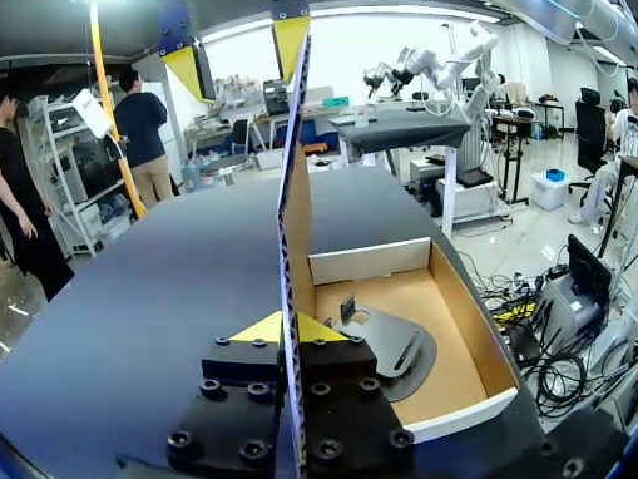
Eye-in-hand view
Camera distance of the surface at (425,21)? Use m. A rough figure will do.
about 3.38 metres
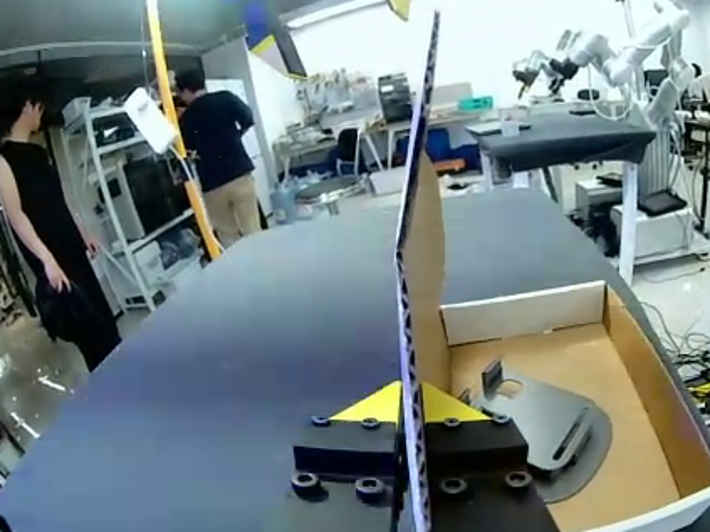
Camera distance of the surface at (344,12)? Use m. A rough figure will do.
about 4.03 metres
